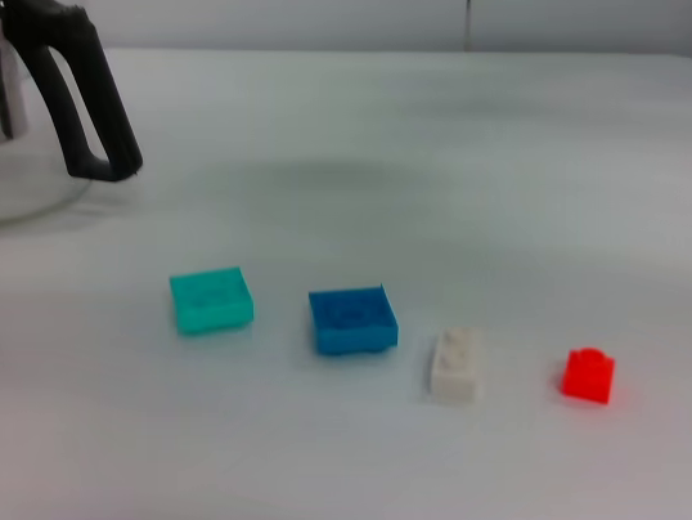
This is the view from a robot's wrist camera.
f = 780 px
how far between the teal block seen at [211, 297] and the red block seen at [588, 373] From the teal block seen at [211, 297] to the red block seen at [588, 373] it is 5.8 inches.
how far between the blue block seen at [353, 319] and the white block seen at [453, 364] From the blue block seen at [353, 319] to the white block seen at [453, 364] it is 1.8 inches.
How wide does the blue block seen at [353, 319] measure? The true width of the blue block seen at [353, 319] is 1.3 inches.
Tell which is farther away: the white block seen at [453, 364] or the teal block seen at [211, 297]. Out of the white block seen at [453, 364] and the teal block seen at [211, 297], the one further from the camera is the teal block.
Say the depth of the blue block seen at [353, 319]. The blue block seen at [353, 319] is at a depth of 12.2 inches.
